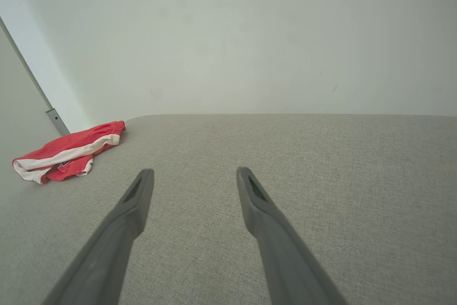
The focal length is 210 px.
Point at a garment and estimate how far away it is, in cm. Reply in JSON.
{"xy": [61, 160], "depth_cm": 40.2}
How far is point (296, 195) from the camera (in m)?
0.211
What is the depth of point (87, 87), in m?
0.948
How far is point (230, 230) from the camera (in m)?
0.200
